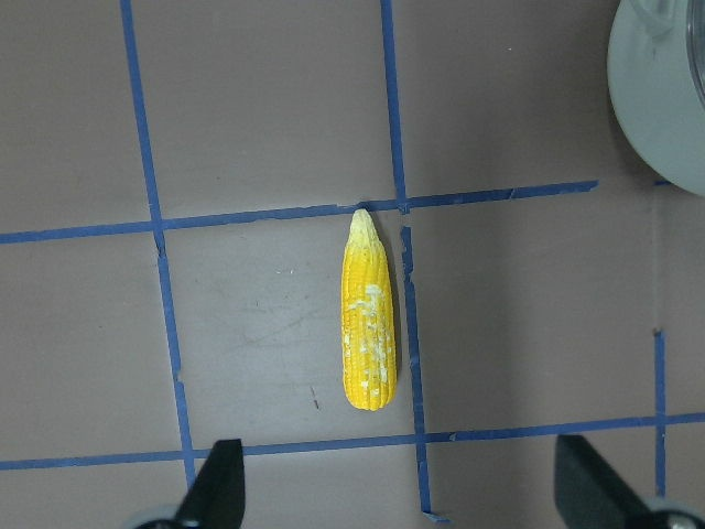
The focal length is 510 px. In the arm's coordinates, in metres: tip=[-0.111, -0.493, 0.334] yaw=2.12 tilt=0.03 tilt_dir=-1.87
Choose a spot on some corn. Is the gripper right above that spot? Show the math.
Corn: pixel (366, 289)
Spot straight below the gripper: (379, 302)
Gap right in the picture ≈ -0.011 m
Gap up in the picture ≈ 0.013 m
Picture right, in the arm's axes = (cos(yaw), sin(yaw)) = (cos(2.12), sin(2.12)) = (-0.522, 0.853)
Picture up, in the arm's axes = (-sin(yaw), cos(yaw)) = (-0.853, -0.522)
Move = gap right * picture right + gap up * picture up = -0.011 * (-0.522, 0.853) + 0.013 * (-0.853, -0.522) = (-0.005, -0.016) m
New position = tip + move = (-0.111, -0.493) + (-0.005, -0.016) = (-0.116, -0.509) m
Distance to move = sqrt((-0.005)^2 + (-0.016)^2) = 0.017 m
Lined up (within 0.02 m)? 0.017 < 0.02, so yes
